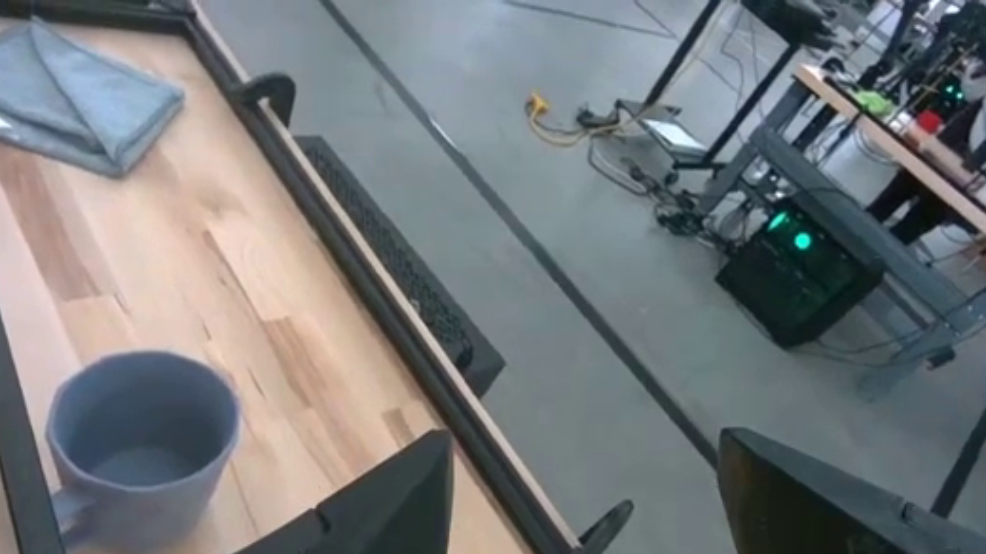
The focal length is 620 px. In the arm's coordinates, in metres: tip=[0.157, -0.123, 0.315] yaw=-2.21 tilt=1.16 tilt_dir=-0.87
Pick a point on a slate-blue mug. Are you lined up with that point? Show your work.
Slate-blue mug: pixel (135, 446)
Where the gripper would land if it went straight down: below the image
Error right in the image ≈ -0.118 m
Error up in the image ≈ 0.150 m
Image right, in the arm's axes = (cos(yaw), sin(yaw)) = (cos(-2.21), sin(-2.21)) = (-0.597, -0.803)
Image up, in the arm's axes = (-sin(yaw), cos(yaw)) = (0.803, -0.597)
Move = error right * image right + error up * image up = -0.118 * (-0.597, -0.803) + 0.150 * (0.803, -0.597) = (0.191, 0.005) m
Target = tip + move = (0.157, -0.123) + (0.191, 0.005) = (0.348, -0.118) m
Length of the move = sqrt(0.191^2 + 0.005^2) = 0.191 m
Lined up (within 0.02 m)? 0.191 >= 0.02, so no
